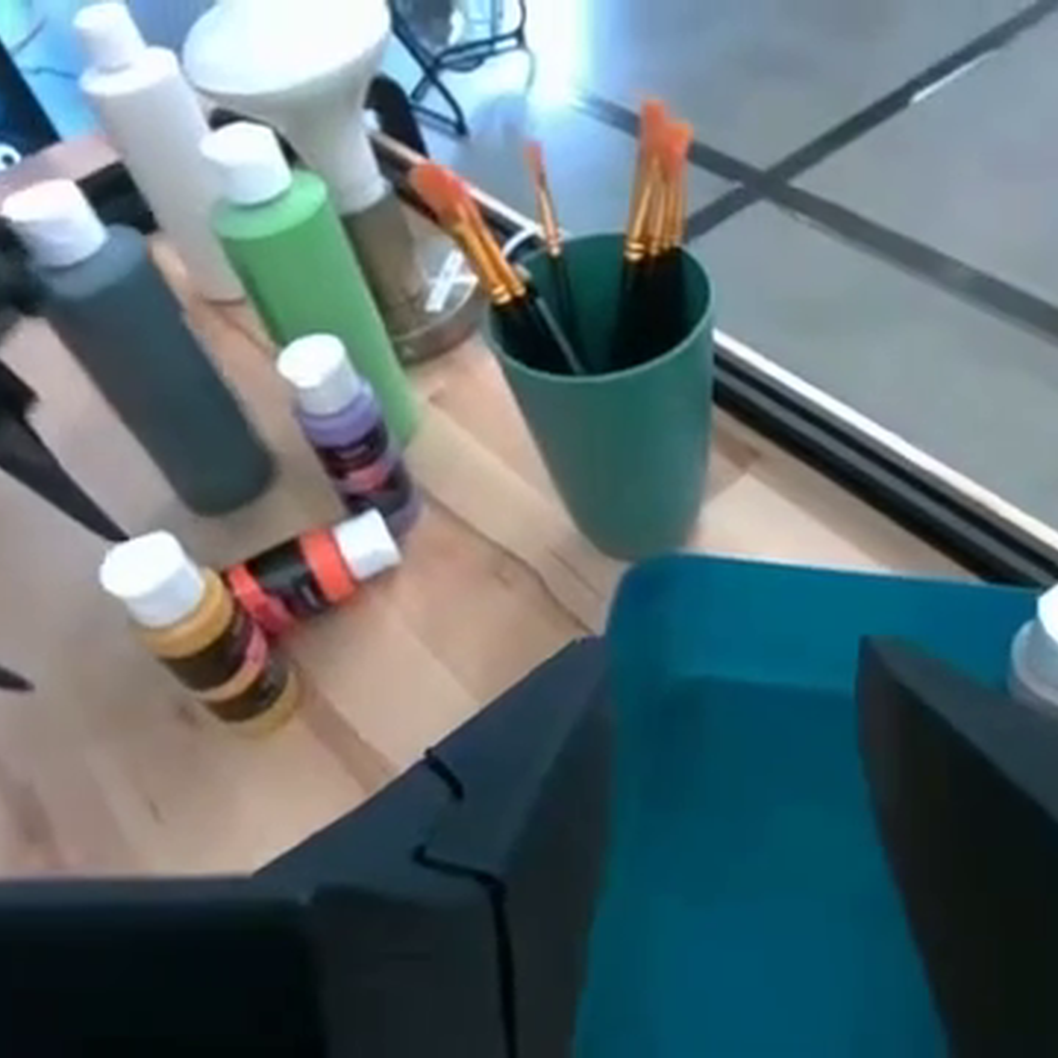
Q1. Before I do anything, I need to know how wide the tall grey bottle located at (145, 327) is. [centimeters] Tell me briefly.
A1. About 4.6 centimeters across.

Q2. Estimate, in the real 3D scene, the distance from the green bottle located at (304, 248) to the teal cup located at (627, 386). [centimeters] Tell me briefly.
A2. roughly 16.4 centimeters

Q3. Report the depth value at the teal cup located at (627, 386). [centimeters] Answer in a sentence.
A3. It's 32.7 centimeters away.

